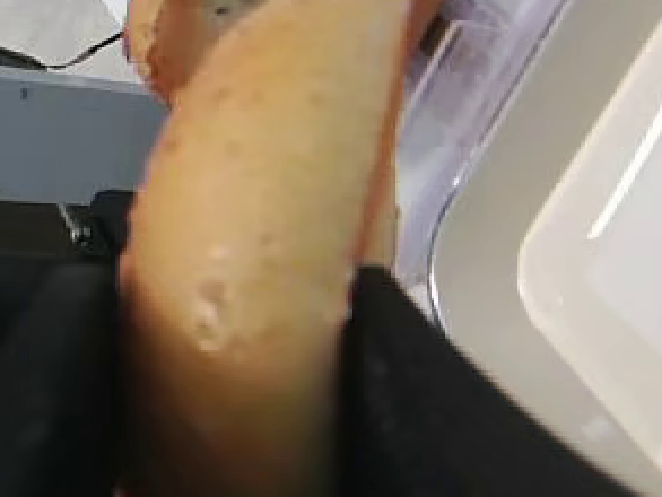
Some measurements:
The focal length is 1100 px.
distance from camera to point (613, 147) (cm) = 29
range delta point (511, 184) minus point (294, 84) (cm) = 18
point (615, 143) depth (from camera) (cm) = 29
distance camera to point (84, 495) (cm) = 10
